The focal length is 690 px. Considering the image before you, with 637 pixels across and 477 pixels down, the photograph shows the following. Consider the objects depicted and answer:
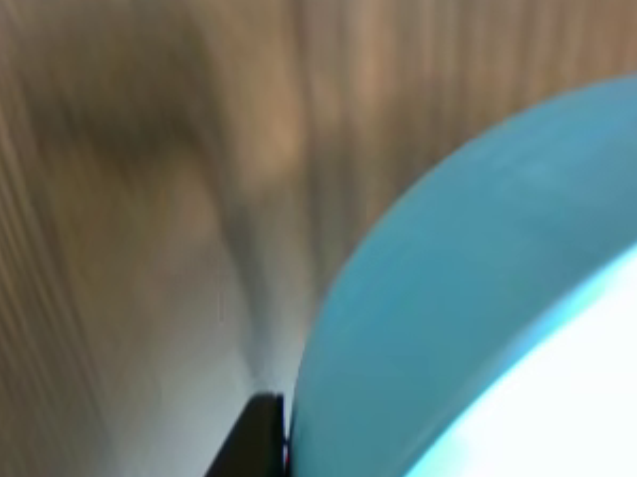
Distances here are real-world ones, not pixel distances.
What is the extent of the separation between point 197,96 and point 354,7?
0.04m

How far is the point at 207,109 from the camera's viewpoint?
153mm

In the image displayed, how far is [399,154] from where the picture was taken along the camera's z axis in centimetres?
16.5

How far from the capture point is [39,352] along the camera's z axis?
175mm

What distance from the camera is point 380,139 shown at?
16.2 centimetres

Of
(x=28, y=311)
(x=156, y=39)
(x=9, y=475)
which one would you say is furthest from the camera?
(x=9, y=475)

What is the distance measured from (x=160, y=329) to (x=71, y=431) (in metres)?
0.04

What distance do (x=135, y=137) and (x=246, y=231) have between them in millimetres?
35

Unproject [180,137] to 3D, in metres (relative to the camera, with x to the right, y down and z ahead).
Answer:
(-0.031, -0.023, 0.155)

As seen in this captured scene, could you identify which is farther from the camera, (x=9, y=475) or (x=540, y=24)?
(x=9, y=475)

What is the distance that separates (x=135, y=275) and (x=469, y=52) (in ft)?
0.31

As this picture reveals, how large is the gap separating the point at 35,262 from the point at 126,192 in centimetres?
2.9

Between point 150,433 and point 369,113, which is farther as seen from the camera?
point 150,433

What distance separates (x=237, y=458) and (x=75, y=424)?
12.8 centimetres

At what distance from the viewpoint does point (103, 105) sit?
5.88 inches

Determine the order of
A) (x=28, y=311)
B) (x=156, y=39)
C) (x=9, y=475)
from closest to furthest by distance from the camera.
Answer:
(x=156, y=39)
(x=28, y=311)
(x=9, y=475)

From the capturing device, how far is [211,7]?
143 millimetres

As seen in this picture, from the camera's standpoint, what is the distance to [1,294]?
0.17 metres

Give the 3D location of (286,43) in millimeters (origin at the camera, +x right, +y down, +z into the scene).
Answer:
(-7, -43, 149)

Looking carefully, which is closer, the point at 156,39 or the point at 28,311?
the point at 156,39

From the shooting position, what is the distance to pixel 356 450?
67mm

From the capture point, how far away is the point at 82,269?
0.546 feet

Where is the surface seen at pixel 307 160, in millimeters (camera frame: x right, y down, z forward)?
(-3, -18, 162)
